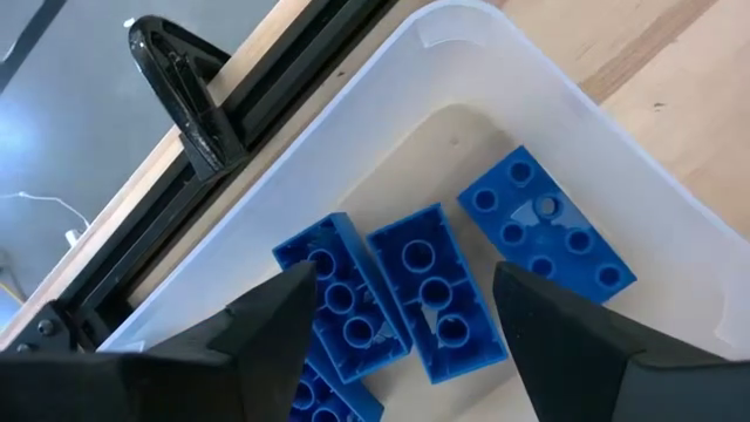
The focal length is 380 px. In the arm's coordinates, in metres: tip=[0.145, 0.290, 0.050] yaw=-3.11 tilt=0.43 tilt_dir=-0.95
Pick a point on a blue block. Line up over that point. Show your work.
Blue block: pixel (420, 259)
Spot straight below the gripper: (430, 262)
Gap right in the picture ≈ -0.004 m
Gap up in the picture ≈ 0.000 m
Picture right, in the arm's axes = (cos(yaw), sin(yaw)) = (cos(-3.11), sin(-3.11)) = (-1.000, -0.032)
Picture up, in the arm's axes = (-sin(yaw), cos(yaw)) = (0.032, -1.000)
Move = gap right * picture right + gap up * picture up = -0.004 * (-1.000, -0.032) + 0.000 * (0.032, -1.000) = (0.004, 0.000) m
New position = tip + move = (0.145, 0.290) + (0.004, 0.000) = (0.149, 0.290) m
Distance to move = sqrt(0.004^2 + 0.000^2) = 0.004 m
Lined up to begin with (within 0.02 m)? 0.004 < 0.02, so yes
